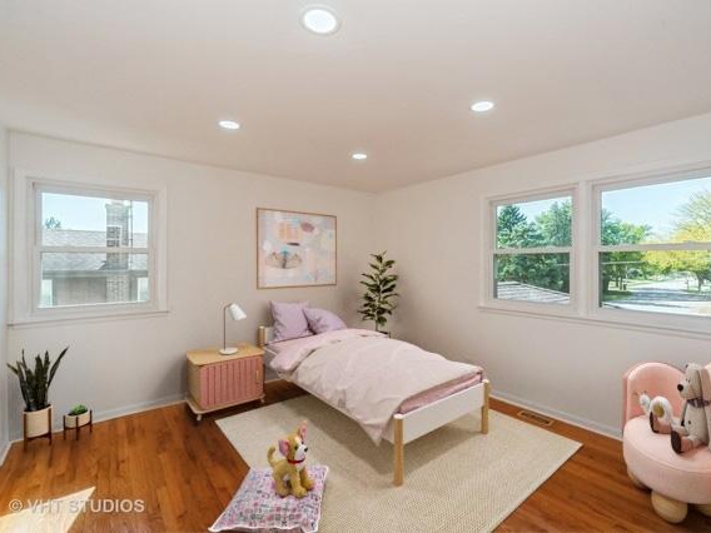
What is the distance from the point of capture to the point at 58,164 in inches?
113

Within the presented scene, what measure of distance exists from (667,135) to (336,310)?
362 cm

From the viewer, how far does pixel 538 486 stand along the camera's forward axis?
6.86 feet

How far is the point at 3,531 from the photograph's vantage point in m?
1.83

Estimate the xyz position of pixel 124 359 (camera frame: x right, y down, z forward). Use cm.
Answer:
(-207, 84, 317)

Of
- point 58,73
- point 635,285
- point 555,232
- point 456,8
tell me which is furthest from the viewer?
point 555,232

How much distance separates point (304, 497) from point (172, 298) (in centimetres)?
230

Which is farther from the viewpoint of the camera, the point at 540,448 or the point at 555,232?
the point at 555,232

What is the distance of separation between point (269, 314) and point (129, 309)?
4.37 ft

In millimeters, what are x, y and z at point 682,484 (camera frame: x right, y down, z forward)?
(1680, 1120, 1706)

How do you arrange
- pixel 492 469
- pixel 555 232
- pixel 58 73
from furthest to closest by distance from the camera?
1. pixel 555 232
2. pixel 492 469
3. pixel 58 73

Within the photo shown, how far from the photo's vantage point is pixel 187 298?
348cm

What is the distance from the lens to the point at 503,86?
1.92 meters

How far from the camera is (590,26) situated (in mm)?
1414

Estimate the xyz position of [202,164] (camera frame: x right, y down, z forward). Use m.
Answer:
(-1.54, -1.03, 3.53)

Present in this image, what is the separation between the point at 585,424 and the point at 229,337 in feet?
11.2

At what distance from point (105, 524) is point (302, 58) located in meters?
2.60

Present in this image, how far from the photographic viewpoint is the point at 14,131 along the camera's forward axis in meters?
2.71

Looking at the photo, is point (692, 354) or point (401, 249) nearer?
point (692, 354)

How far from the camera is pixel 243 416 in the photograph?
309cm

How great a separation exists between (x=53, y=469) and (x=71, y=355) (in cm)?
92

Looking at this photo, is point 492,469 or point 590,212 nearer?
point 492,469

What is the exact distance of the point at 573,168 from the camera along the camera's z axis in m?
2.89
